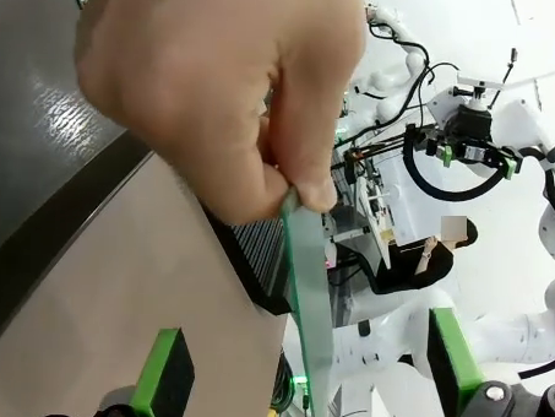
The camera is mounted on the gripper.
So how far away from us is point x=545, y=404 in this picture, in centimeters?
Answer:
9.3cm
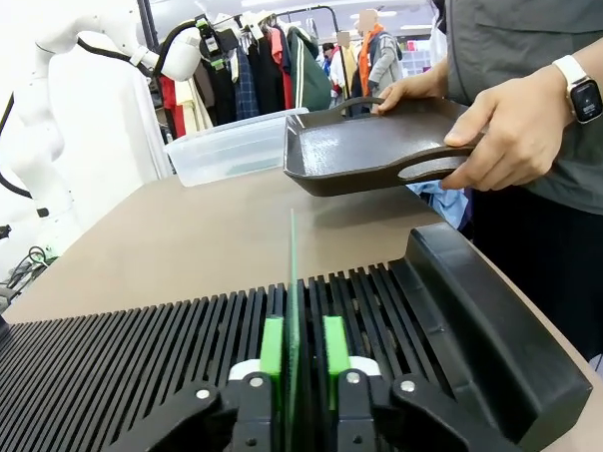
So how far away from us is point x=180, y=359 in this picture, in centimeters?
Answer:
20.9cm
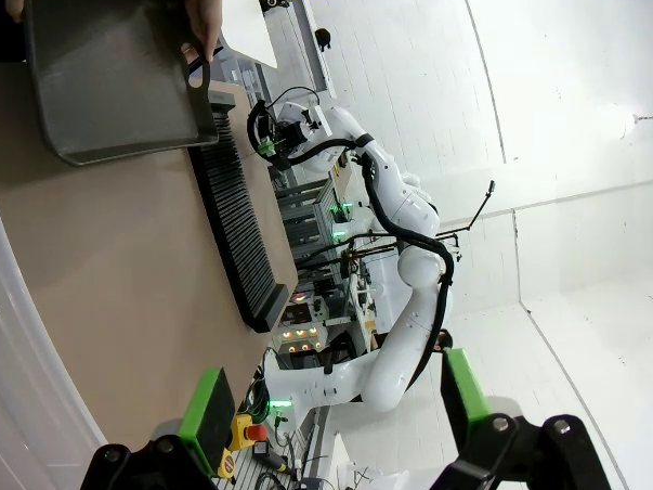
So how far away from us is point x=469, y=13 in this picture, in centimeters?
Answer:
346.3cm
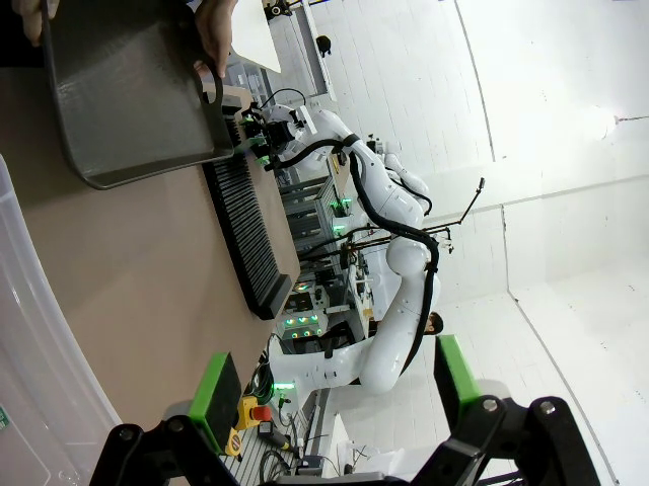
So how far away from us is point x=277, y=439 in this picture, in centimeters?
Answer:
96.0cm
